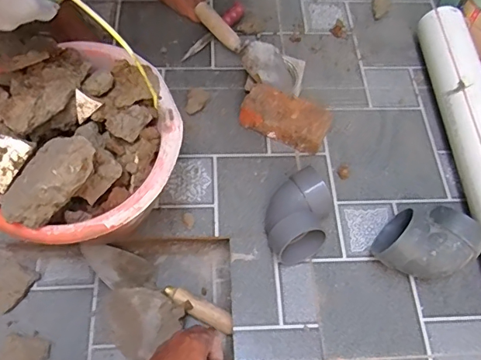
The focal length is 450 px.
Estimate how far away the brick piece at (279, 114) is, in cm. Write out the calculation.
Endpoints: (243, 99), (325, 135)
True span: about 16.2 cm
Span in pixels = sqrt((325 - 243)^2 + (135 - 99)^2) = 90 px
Depth = focal length * true span / span in pixels = 450 * 16.2 / 90 = 81.0 cm
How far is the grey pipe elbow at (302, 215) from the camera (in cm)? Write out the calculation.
Endpoints: (306, 166), (287, 265)
True span: about 15.7 cm
Span in pixels = sqrt((306 - 287)^2 + (265 - 166)^2) = 101 px
Depth = focal length * true span / span in pixels = 450 * 15.7 / 101 = 70.0 cm
